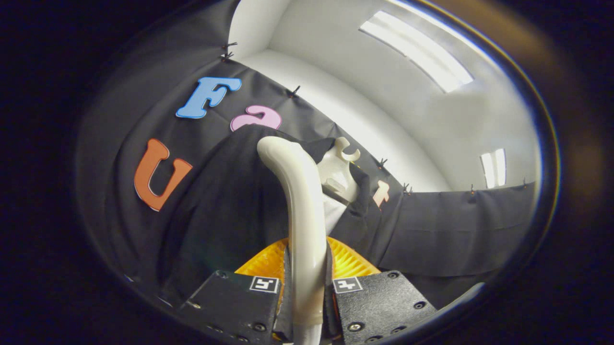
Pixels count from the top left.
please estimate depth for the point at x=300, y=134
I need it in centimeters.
74.9 cm.
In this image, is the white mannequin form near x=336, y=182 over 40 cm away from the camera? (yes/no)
No.
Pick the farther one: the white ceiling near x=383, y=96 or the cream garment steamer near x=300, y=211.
The white ceiling.
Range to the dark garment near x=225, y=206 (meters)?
0.175 m.
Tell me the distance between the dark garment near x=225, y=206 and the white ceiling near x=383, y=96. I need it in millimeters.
1823 mm.
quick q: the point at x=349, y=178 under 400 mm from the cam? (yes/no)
Yes.
